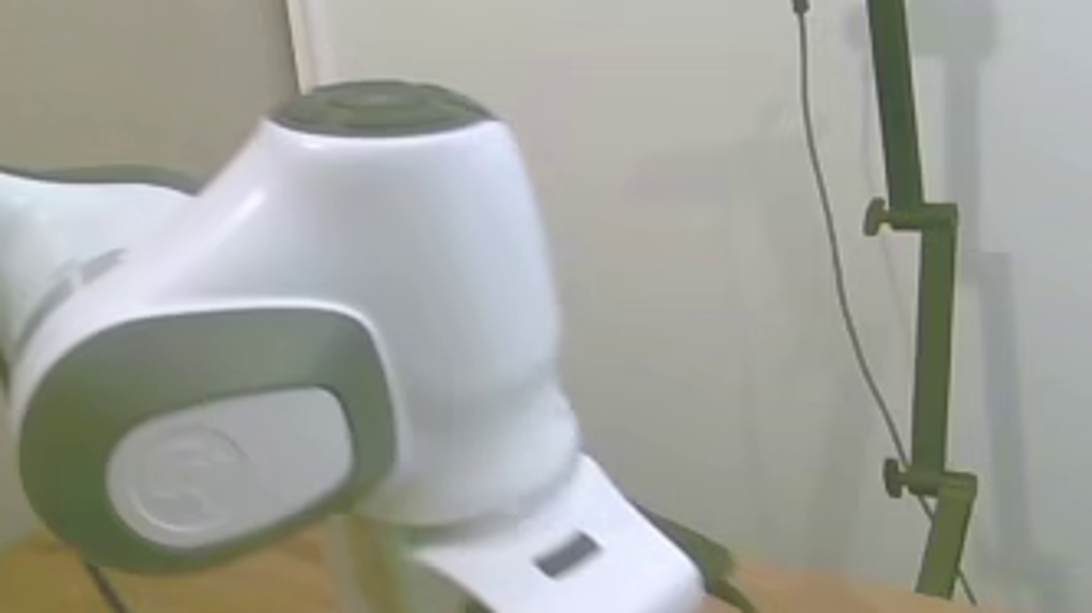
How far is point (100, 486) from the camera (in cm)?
36.3
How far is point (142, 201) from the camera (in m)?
0.46
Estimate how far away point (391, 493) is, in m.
0.42
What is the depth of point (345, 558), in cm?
53.4
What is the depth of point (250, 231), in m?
0.38
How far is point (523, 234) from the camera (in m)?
0.40
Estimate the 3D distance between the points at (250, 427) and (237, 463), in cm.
1.2
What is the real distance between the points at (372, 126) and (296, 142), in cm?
2.3
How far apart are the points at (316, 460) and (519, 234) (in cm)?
9.3
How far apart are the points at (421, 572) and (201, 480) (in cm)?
9.1
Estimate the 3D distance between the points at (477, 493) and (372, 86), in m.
0.13
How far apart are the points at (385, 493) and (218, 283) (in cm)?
9.4
